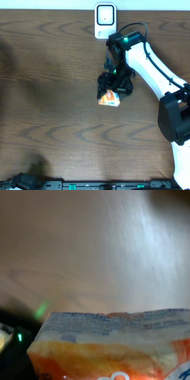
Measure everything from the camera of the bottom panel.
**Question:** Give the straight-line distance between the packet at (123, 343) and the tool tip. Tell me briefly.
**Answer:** Around 3.7 cm, I'd say.

